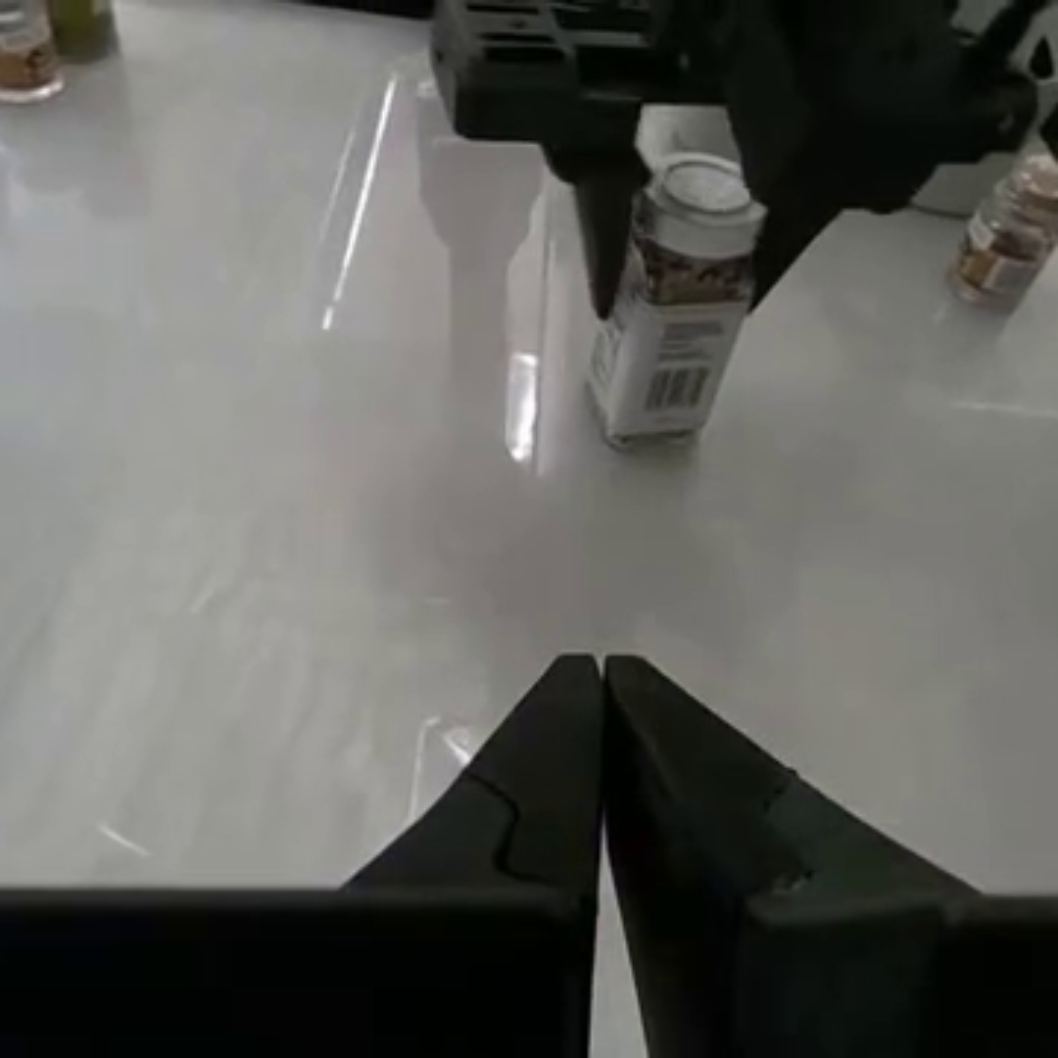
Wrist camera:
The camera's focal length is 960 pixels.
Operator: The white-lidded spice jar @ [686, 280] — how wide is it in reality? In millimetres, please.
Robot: That'd be about 46 mm.
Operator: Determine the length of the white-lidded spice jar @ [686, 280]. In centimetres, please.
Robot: About 10.9 cm.
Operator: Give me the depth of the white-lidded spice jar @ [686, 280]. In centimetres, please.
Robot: About 32.0 cm from the camera.
